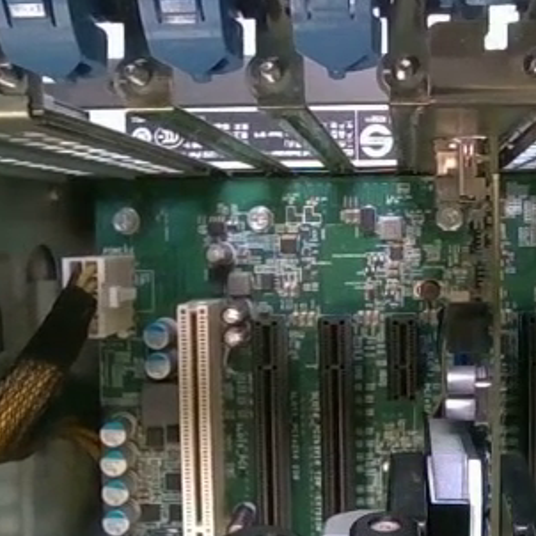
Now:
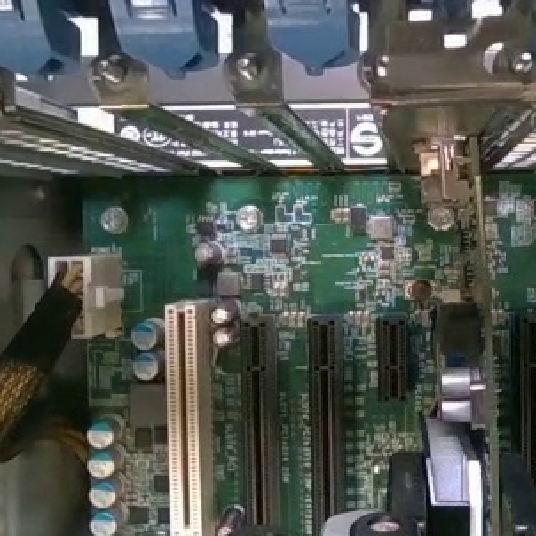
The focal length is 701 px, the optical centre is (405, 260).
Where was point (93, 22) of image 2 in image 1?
[119, 27]
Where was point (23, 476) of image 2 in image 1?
[38, 474]
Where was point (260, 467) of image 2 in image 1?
[270, 465]
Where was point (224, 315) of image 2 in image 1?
[235, 314]
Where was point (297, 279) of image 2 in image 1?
[307, 279]
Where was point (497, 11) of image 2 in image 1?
[514, 16]
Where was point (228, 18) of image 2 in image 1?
[251, 23]
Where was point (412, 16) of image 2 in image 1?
[430, 21]
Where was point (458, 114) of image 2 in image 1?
[479, 115]
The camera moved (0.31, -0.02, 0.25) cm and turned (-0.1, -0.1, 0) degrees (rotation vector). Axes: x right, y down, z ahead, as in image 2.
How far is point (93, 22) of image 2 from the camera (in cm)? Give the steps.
In image 1: (119, 27)
Lens distortion: small
Corrected for the turn = (119, 27) rotated by (0.1, 0.1, 0) degrees = (120, 26)
Disparity in x = 120 − 93 = 27 px
Pixels from centre = 120 − 405 = -285 px
Depth = (focal length × move right − pixels from centre × move ahead) / disparity = (701 × 0.31 − (-285) × 0.25) / 27 = (217.31 − (-71.25)) / 27 = 288.56 / 27 = 10.7 cm
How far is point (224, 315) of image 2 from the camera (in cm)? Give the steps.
In image 1: (235, 314)
Lens distortion: small
Corrected for the turn = (235, 314) rotated by (0.1, 0.1, 0) degrees = (236, 313)
Disparity in x = 236 − 224 = 12 px
Pixels from centre = 236 − 405 = -169 px
Depth = (focal length × move right − pixels from centre × move ahead) / disparity = (701 × 0.31 − (-169) × 0.25) / 12 = (217.31 − (-42.25)) / 12 = 259.56 / 12 = 21.6 cm
